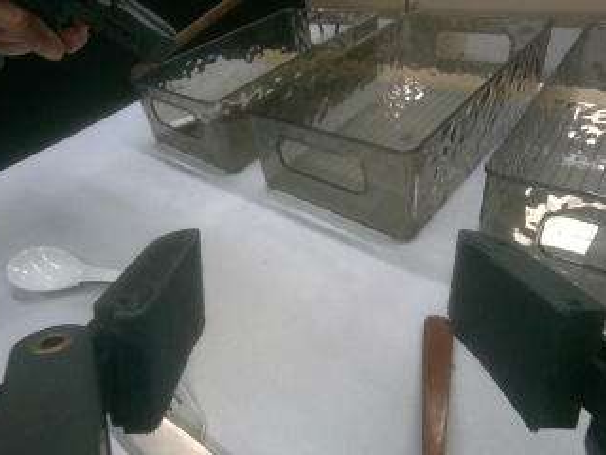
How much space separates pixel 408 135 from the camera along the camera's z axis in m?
0.407

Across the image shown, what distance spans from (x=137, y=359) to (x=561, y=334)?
6.9 centimetres

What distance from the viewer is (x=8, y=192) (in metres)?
0.446

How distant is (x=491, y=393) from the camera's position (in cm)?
21.4

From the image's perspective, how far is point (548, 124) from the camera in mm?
338

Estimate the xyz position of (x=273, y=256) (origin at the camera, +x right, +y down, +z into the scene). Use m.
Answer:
(-0.022, 0.022, 0.311)

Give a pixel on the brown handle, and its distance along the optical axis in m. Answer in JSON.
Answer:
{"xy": [436, 385], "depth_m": 0.212}

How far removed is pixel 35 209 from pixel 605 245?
0.493m

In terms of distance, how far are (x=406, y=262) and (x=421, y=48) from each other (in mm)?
299

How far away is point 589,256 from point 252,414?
0.756ft

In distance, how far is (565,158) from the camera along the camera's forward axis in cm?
34.6

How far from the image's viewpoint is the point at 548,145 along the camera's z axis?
1.163ft

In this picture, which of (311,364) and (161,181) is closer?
(311,364)

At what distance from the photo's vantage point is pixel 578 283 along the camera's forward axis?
9.09 inches

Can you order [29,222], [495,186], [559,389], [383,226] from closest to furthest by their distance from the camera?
[559,389]
[495,186]
[383,226]
[29,222]

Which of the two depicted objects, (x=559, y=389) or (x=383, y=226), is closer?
(x=559, y=389)

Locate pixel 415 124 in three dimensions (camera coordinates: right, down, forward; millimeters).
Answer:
(114, -105, 422)

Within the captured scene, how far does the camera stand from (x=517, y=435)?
0.648 feet
